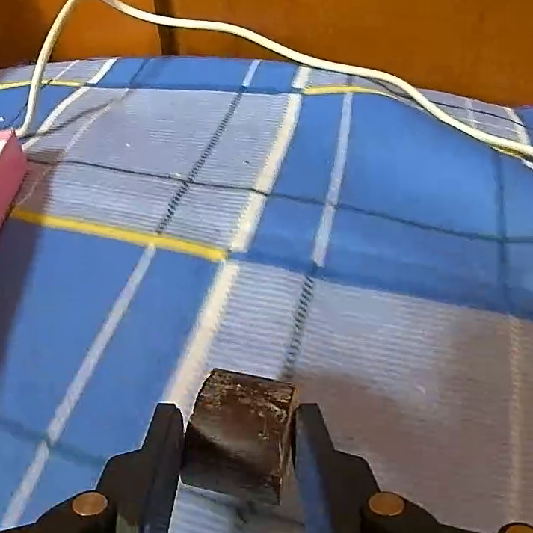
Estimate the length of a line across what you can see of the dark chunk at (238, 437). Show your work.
Physical size ~ 3.3 cm
Edge pixels: (228, 494), (251, 375)
Size in the image = sqrt((251 - 228)**2 + (494 - 375)**2) = 121 px
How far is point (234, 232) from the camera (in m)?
0.22
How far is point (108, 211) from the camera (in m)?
0.24
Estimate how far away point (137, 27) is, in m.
0.36
